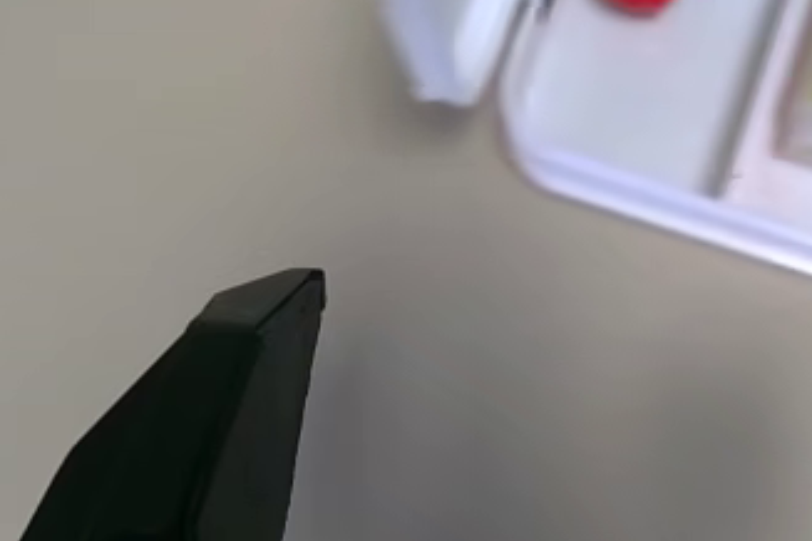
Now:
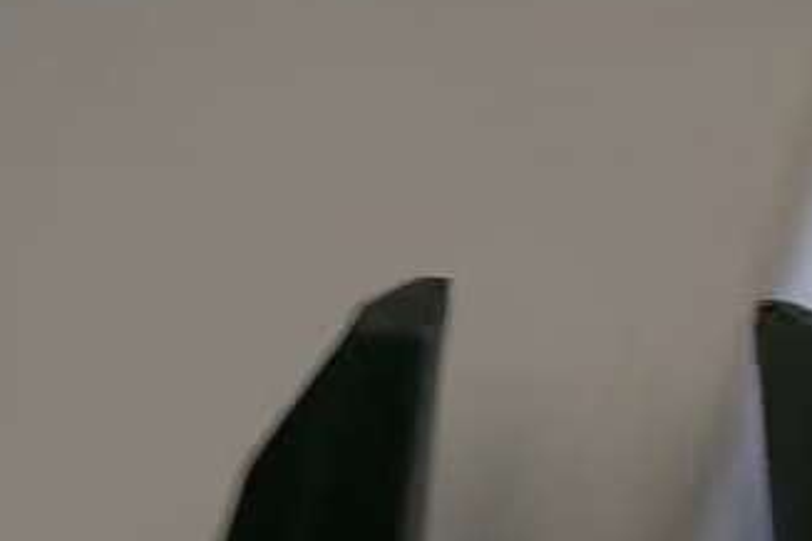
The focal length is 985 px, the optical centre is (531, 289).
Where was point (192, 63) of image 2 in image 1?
out of view
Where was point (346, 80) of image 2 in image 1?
out of view
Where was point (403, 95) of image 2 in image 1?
out of view
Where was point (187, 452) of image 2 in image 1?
out of view
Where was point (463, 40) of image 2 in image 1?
out of view
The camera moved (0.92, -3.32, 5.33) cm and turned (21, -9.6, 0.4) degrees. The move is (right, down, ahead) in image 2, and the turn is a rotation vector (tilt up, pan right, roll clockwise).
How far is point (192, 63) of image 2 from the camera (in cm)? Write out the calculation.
Match in image 1: out of view, so can't triangulate
Depth by eye ≈ 26.6 cm
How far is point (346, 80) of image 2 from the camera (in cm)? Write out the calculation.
Match in image 1: out of view, so can't triangulate
Depth by eye ≈ 24.7 cm
